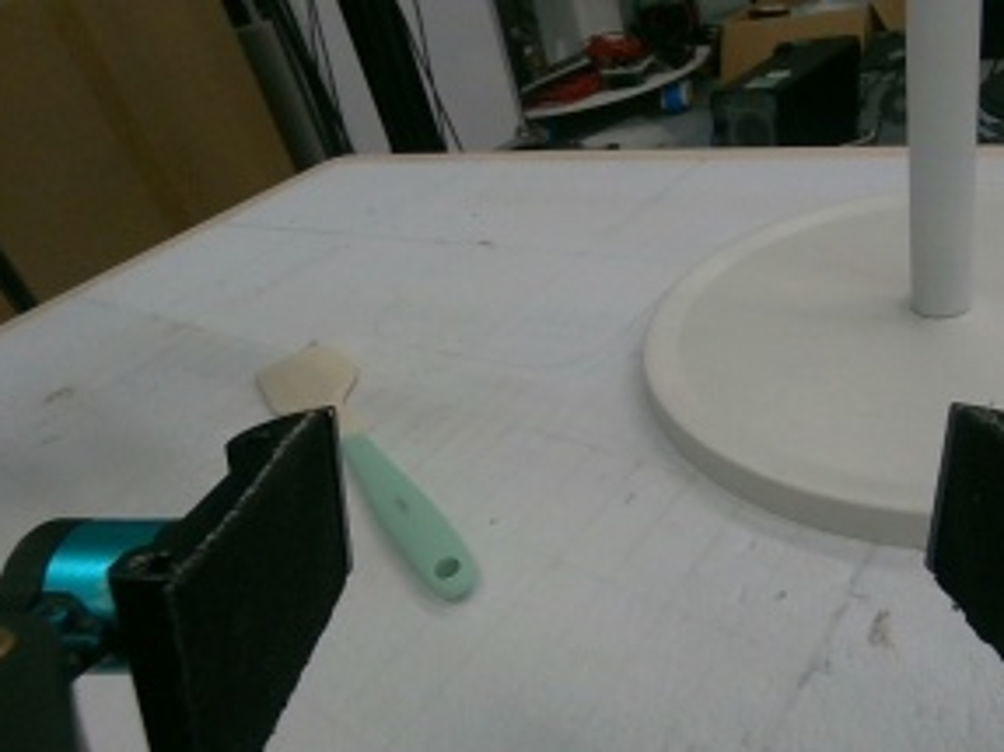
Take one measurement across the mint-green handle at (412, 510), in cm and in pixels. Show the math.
Real span ≈ 1.8 cm
Endpoints: (384, 532), (429, 498)
Apparent span = √((429 − 384)² + (532 − 498)²) = 56 px
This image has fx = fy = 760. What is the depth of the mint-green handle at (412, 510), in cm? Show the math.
Distance = focal length × real span ÷ apparent span = 760 × 1.8 ÷ 56 = 24.4 cm
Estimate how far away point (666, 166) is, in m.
0.480
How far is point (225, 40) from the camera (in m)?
1.934
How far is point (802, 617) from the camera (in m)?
0.188
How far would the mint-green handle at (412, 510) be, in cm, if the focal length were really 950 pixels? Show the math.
Distance = focal length × real span ÷ apparent span = 950 × 1.8 ÷ 56 = 30.5 cm
